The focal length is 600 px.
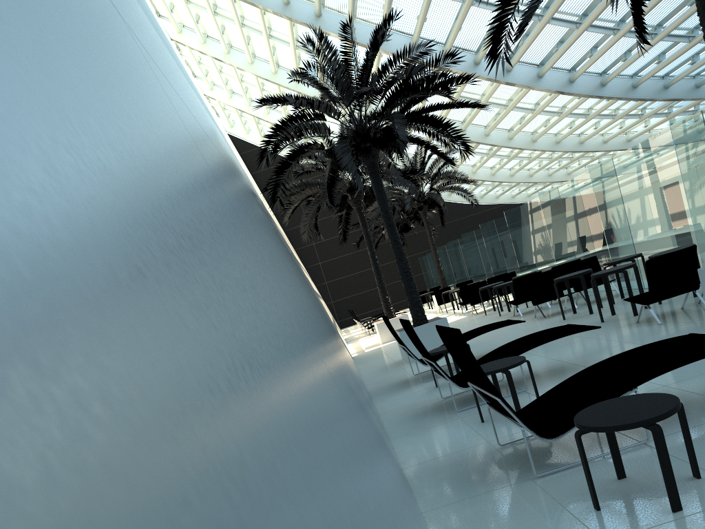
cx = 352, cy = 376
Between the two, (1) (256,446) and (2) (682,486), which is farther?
(2) (682,486)

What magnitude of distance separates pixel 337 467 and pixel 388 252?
3613 cm

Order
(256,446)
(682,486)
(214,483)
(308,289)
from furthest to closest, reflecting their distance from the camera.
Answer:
(308,289) → (682,486) → (256,446) → (214,483)

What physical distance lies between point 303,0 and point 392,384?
43.5 feet

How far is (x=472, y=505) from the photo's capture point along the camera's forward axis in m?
4.03

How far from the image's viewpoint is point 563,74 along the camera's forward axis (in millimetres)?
17705

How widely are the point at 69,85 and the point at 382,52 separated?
19058mm

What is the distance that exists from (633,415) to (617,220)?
32.6 ft

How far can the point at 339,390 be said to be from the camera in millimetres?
3023

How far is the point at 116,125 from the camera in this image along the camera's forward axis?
1109 mm

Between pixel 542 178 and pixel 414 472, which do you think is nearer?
pixel 414 472

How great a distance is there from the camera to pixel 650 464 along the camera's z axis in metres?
3.79

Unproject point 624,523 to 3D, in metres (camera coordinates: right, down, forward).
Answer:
(1.44, 0.78, 3.17)

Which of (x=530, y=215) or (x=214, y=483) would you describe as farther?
(x=530, y=215)

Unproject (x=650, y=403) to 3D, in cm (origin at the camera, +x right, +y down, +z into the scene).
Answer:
(165, 15, 333)

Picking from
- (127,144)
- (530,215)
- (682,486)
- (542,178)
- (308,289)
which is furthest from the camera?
(542,178)

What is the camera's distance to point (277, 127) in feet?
38.5

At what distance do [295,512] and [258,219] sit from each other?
17.0ft

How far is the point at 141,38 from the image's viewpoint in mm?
3580

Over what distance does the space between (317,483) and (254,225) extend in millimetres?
3386

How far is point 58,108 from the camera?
77 centimetres

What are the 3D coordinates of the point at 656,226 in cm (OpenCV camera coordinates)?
(554, -272, 1093)

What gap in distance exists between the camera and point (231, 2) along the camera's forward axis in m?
18.4
